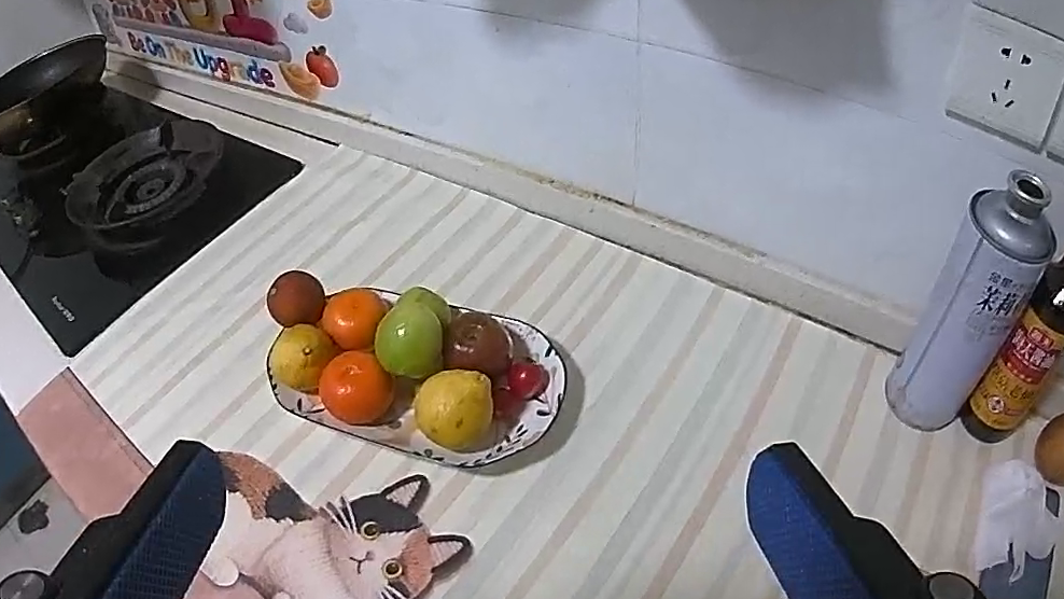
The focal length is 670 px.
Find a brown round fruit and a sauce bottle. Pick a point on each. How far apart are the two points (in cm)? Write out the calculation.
Brown round fruit: at (478, 344), depth ≈ 54.2 cm
Sauce bottle: at (1035, 353), depth ≈ 38.6 cm
Difference across the image ≈ 43.7 cm
Depth difference = 54.2 - 38.6 = 15.6 cm
Distance = √(difference across the image² + depth difference²) = √(43.7² + 15.6²) = 46.4 cm
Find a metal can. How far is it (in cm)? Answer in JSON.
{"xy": [1005, 241], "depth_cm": 35.6}
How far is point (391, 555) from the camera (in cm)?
47.3
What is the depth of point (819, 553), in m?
0.086
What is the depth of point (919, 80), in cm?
40.4
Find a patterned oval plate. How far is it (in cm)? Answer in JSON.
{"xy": [515, 435], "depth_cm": 52.8}
